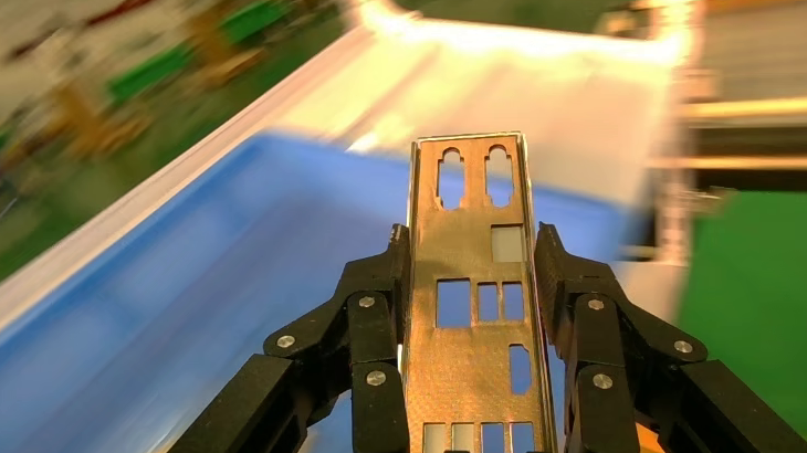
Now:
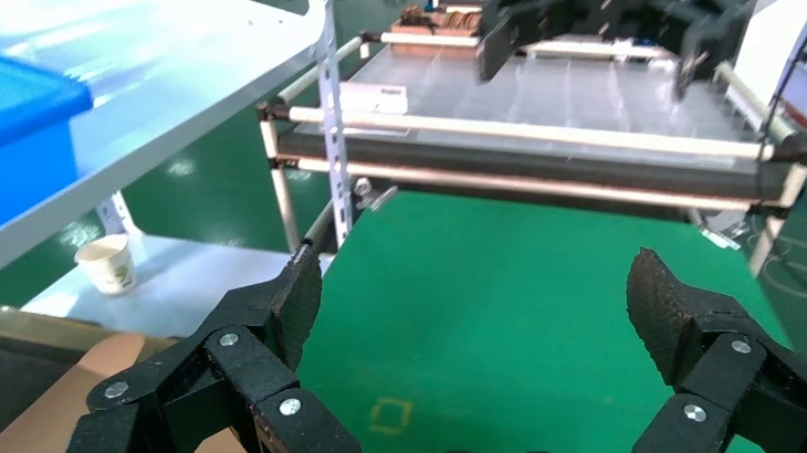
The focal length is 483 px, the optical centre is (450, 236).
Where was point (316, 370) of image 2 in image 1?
hidden
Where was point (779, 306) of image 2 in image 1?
out of view
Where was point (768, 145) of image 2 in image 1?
out of view
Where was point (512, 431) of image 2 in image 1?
out of view
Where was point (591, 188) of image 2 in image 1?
out of view
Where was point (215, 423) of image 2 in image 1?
on the gripper
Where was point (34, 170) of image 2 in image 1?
hidden
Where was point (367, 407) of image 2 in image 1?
hidden
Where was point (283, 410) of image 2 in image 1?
on the gripper
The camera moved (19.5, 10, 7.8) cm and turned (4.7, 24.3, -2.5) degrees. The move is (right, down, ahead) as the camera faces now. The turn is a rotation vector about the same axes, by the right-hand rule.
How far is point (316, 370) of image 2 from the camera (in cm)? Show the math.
Same point in image 1: hidden, so can't triangulate
Estimated depth ≈ 52.6 cm
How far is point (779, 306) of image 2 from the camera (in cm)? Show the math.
Same point in image 1: out of view, so can't triangulate
Estimated depth ≈ 172.3 cm
